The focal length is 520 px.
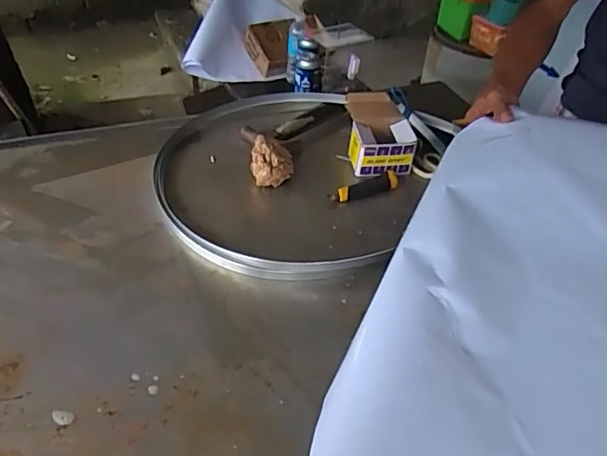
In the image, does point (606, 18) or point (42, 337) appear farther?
point (606, 18)

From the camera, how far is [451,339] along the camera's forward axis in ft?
1.804

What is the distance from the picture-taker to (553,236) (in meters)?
0.656

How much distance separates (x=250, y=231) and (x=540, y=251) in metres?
0.459

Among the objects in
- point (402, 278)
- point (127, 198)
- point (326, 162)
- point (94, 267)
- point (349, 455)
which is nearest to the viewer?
point (349, 455)

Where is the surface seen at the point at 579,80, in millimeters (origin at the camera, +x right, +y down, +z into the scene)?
(589, -315, 1116)

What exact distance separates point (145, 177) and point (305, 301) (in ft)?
1.407

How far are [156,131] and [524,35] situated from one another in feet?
2.517

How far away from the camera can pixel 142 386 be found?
68.2 centimetres

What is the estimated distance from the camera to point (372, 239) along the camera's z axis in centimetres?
90.4

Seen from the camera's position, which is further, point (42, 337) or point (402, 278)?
point (42, 337)

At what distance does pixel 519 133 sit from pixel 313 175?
0.414 meters

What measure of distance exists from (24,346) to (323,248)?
46.5cm

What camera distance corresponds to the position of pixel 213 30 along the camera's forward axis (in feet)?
5.684

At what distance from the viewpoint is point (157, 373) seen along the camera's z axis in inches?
27.43

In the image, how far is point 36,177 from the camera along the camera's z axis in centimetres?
100.4

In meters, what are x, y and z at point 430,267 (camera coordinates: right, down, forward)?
(0.152, 0.047, 0.623)

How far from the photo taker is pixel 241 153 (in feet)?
3.518

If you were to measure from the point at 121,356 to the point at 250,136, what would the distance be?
554mm

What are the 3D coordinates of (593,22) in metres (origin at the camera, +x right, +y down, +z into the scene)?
(0.577, -0.408, 1.039)

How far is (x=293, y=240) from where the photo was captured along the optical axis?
89.8 centimetres

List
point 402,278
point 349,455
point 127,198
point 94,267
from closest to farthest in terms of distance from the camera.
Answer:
1. point 349,455
2. point 402,278
3. point 94,267
4. point 127,198

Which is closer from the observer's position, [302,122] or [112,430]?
[112,430]
